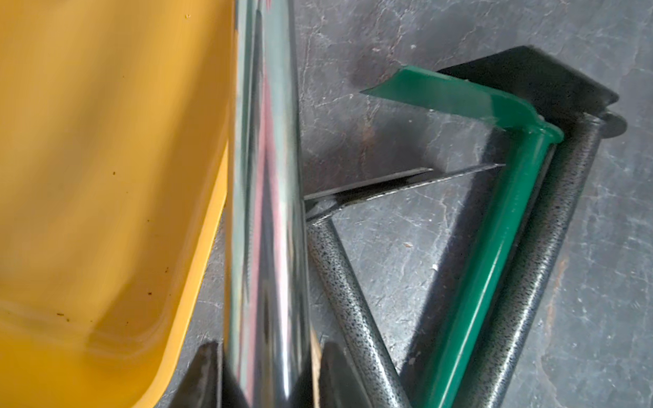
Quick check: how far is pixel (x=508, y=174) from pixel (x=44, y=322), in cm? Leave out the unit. 34.0
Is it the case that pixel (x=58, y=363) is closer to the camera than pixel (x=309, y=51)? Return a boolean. True
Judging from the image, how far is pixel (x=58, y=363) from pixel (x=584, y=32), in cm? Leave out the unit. 44.8
